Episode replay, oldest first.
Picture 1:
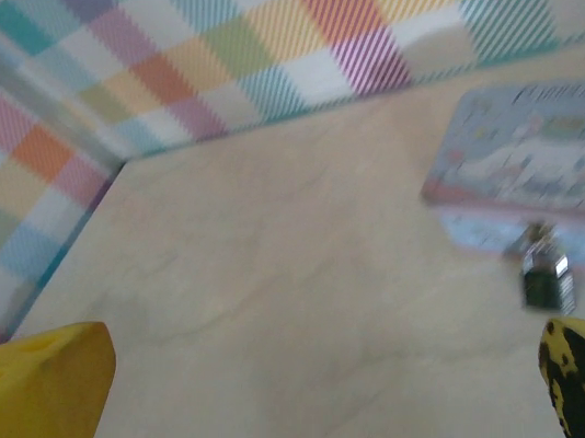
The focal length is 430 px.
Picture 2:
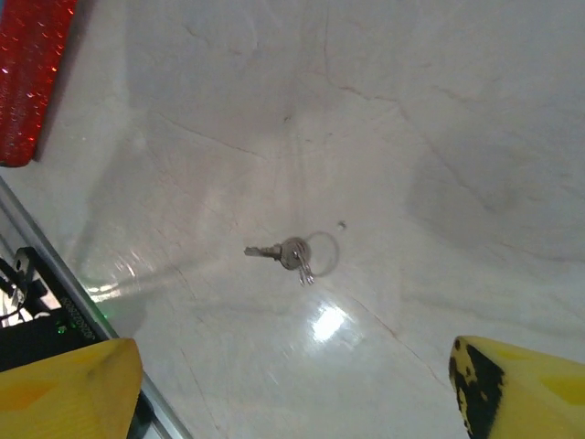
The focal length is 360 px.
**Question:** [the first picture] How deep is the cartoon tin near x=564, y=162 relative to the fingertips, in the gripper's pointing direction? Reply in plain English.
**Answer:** 202 mm or so.

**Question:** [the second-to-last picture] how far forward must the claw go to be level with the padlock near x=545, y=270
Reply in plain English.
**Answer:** Roughly 174 mm ahead of the tips.

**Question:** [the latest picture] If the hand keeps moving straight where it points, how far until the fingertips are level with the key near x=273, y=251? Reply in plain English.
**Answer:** 97 mm from the fingertips.

